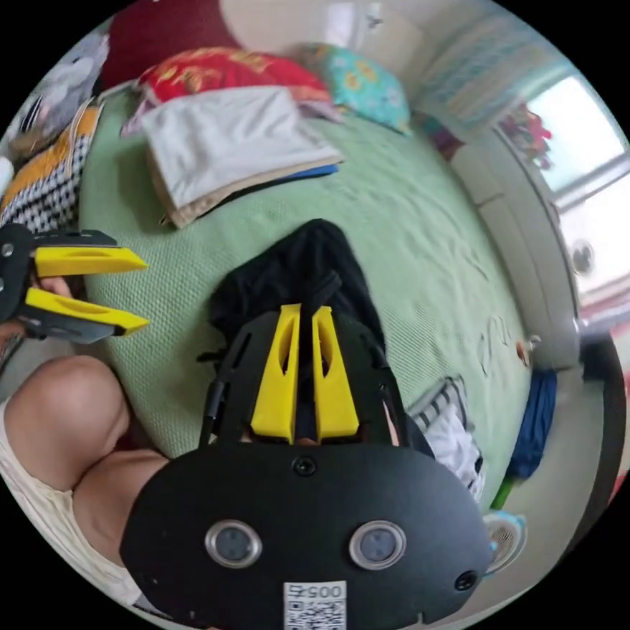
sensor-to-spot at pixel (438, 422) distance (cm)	28
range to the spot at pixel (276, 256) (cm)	27
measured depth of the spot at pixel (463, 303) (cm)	49
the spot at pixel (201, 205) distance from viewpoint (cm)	22
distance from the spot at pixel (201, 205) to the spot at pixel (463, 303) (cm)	65
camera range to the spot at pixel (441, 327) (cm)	40
